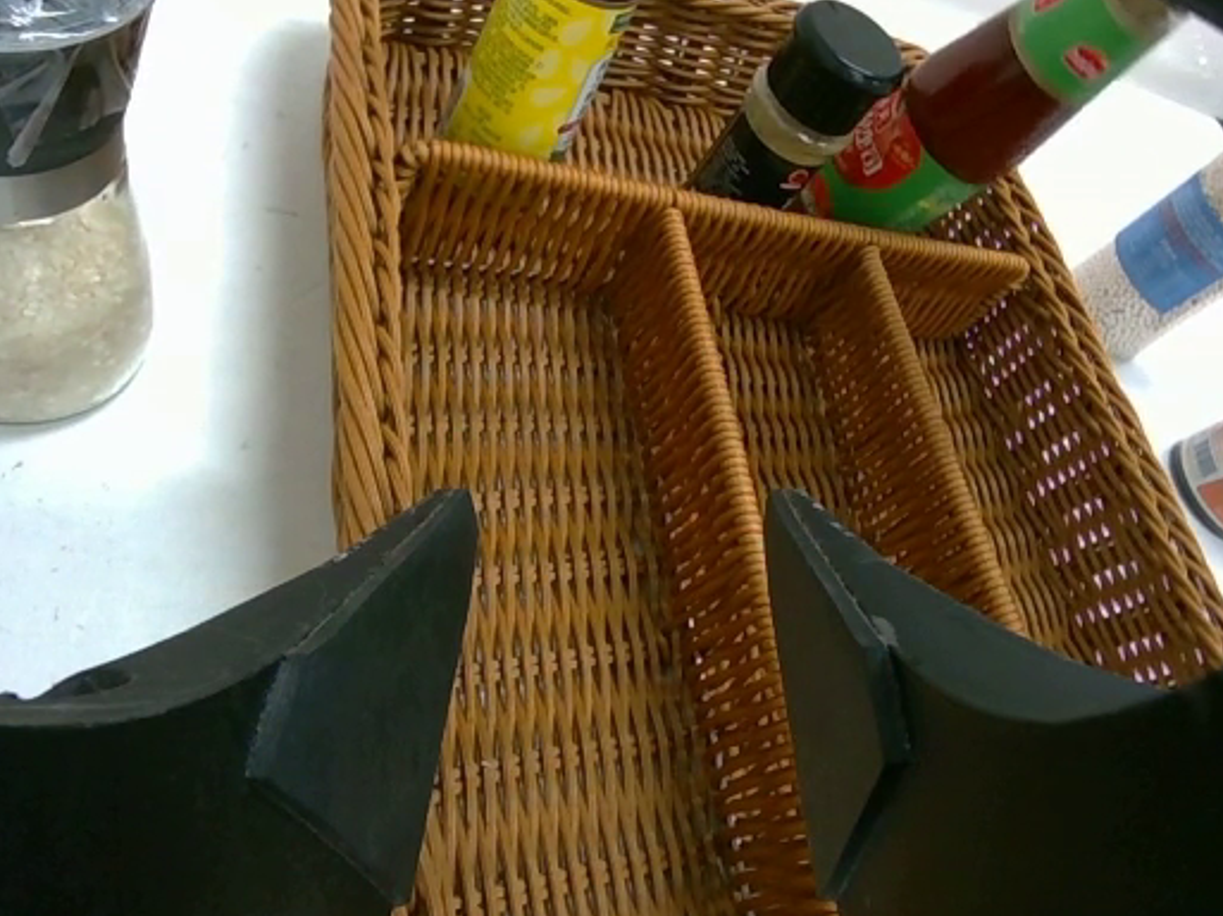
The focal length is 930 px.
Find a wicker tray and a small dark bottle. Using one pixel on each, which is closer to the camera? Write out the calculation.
Wicker tray: pixel (611, 351), depth ≈ 33.0 cm
Small dark bottle: pixel (835, 65), depth ≈ 29.1 cm
Comparison: 29.1 < 33.0
Closer: small dark bottle
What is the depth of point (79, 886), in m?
0.055
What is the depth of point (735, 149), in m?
0.329
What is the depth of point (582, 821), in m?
0.246
